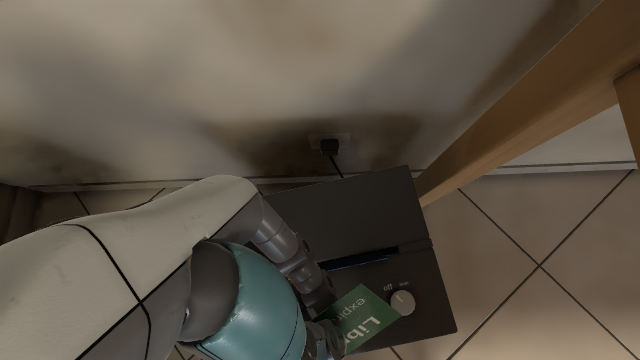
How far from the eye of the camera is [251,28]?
0.279 meters

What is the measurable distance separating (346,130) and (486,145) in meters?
0.234

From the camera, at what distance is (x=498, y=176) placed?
32.70 inches

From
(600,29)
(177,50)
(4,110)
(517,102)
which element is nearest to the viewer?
(600,29)

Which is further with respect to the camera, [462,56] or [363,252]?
[363,252]

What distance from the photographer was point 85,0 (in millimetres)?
244

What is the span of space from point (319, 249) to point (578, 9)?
0.362 m

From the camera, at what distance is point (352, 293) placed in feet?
0.600

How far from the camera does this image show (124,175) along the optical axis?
0.769 metres

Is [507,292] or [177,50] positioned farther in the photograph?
[507,292]

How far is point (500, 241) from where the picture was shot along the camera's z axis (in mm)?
789

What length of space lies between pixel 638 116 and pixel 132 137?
2.094 ft

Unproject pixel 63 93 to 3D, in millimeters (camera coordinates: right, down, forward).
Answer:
(-334, -113, 380)

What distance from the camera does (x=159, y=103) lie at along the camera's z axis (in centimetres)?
41.1

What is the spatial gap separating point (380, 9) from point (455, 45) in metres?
0.102

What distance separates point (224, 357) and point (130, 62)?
0.346 meters

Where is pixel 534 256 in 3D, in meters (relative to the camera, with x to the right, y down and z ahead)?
(0.569, 0.203, 0.774)

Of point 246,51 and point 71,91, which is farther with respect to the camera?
point 71,91

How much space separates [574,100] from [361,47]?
19.1cm

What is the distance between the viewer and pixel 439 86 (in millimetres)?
387

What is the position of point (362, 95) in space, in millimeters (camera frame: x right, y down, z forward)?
(59, -117, 404)

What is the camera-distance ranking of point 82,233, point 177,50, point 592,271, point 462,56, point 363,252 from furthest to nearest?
point 592,271
point 363,252
point 462,56
point 177,50
point 82,233

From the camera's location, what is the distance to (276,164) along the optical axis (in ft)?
2.325
